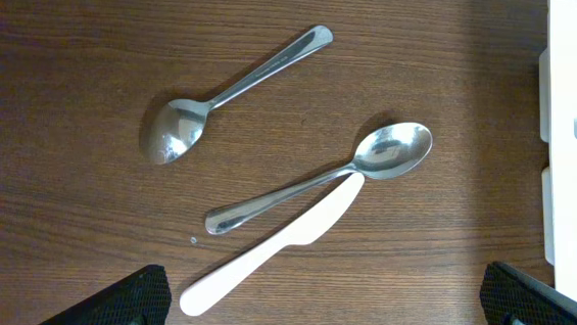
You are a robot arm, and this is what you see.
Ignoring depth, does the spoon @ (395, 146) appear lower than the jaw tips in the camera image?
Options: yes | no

no

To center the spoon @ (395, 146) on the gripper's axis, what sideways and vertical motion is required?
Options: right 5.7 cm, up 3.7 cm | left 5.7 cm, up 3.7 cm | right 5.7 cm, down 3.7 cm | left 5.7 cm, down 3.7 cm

right 5.7 cm, down 3.7 cm

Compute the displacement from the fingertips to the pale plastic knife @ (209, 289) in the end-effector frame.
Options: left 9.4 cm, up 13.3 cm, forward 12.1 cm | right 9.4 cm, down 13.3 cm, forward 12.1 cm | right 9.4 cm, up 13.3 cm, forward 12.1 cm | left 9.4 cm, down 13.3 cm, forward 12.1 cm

left 9.4 cm, down 13.3 cm, forward 12.1 cm

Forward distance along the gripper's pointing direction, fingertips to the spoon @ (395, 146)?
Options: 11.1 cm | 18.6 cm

18.6 cm

